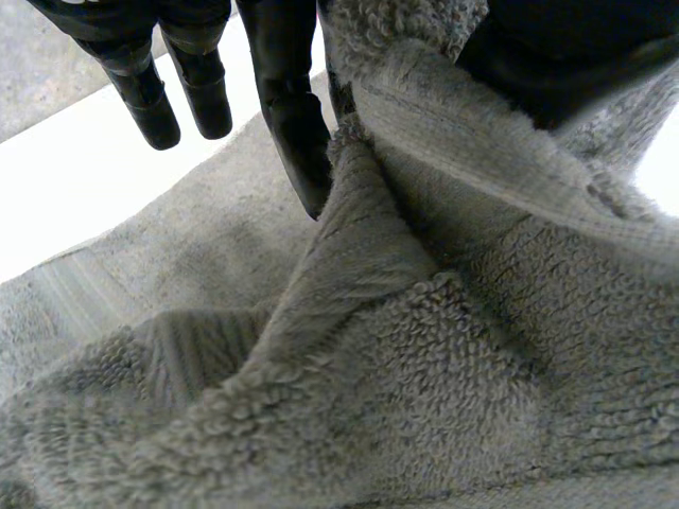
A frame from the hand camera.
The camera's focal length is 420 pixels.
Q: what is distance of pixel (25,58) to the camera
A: Around 53.3 centimeters.
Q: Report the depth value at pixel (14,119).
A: 54.8 centimeters, roughly.
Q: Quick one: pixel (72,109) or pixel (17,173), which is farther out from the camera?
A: Pixel (72,109), by depth.
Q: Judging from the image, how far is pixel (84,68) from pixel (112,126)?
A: I get 20.6 centimeters.
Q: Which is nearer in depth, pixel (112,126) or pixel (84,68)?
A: I'd say pixel (112,126).
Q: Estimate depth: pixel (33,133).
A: 52.9 centimeters from the camera.
